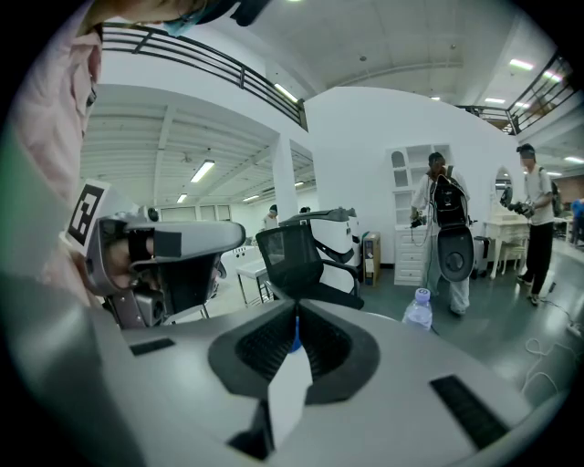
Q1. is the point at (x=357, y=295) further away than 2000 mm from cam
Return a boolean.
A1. false

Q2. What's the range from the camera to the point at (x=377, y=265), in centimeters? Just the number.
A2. 171.8

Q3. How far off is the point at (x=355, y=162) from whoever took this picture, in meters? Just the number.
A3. 2.063

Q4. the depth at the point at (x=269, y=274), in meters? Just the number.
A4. 0.871

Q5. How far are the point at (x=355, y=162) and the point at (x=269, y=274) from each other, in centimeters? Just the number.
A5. 219.8

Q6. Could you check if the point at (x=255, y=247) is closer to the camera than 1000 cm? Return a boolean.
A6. true

